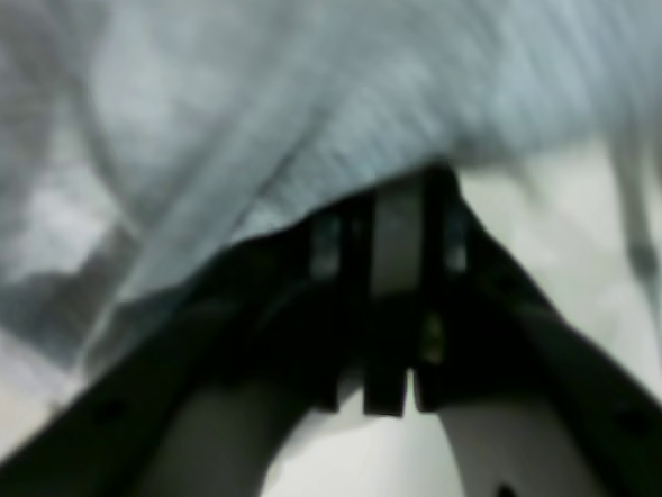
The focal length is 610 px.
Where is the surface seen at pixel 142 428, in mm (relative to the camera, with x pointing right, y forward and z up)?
(-18, 62, -17)

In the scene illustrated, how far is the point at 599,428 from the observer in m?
0.059

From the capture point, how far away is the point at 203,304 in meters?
0.083

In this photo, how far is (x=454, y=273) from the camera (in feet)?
0.286

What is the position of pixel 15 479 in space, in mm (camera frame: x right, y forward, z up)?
(-27, 57, -20)

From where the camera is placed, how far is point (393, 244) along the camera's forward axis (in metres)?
0.095

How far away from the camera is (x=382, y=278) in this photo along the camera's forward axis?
0.094 meters

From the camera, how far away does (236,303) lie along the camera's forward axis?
82mm

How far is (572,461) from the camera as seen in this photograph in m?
0.060

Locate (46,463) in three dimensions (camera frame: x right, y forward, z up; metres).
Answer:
(-0.025, 0.058, -0.019)

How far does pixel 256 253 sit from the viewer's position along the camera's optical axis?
0.095 m

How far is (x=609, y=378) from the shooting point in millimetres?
66
